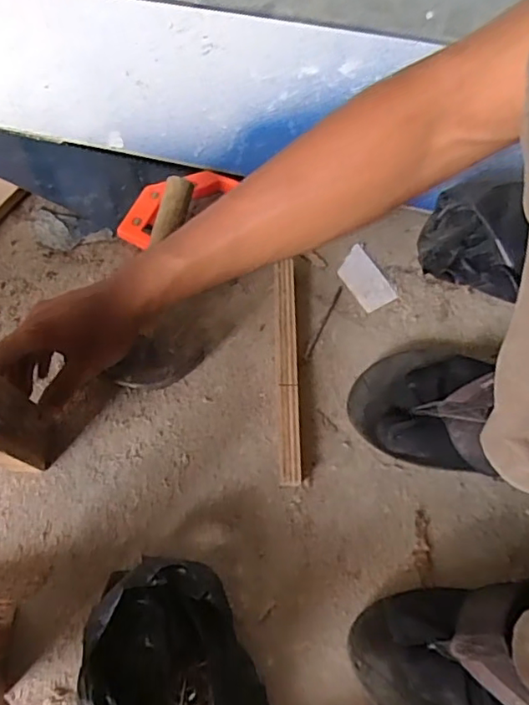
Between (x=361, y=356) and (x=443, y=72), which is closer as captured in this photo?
(x=443, y=72)

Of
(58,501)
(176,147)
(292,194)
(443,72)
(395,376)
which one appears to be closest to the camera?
(443,72)

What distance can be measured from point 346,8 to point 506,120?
450 mm

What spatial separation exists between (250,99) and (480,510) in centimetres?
48.2

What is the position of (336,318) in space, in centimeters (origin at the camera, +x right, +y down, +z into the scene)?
(6.9, -3.5, 56.7)

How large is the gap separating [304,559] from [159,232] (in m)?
0.330

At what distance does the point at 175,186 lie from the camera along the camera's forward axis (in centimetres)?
53.6

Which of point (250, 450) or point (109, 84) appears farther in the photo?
point (109, 84)

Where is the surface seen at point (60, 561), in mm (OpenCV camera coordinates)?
(-176, 179, 456)

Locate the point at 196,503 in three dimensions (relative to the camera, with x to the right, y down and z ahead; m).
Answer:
(-0.062, 0.133, 0.488)

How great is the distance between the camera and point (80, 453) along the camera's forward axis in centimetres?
49.0

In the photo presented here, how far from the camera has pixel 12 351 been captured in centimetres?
39.8

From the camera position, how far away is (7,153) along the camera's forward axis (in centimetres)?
57.1

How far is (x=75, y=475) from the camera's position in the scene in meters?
0.483

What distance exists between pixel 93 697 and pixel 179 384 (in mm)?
260

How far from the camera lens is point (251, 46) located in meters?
0.644

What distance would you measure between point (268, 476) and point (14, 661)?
0.846ft

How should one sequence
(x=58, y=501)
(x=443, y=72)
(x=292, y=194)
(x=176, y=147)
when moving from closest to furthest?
(x=443, y=72)
(x=292, y=194)
(x=58, y=501)
(x=176, y=147)

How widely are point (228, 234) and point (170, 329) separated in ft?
0.575

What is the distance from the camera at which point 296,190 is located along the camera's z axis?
0.374 m

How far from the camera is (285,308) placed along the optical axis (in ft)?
1.784

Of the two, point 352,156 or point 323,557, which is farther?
point 323,557

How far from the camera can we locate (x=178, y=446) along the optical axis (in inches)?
19.83
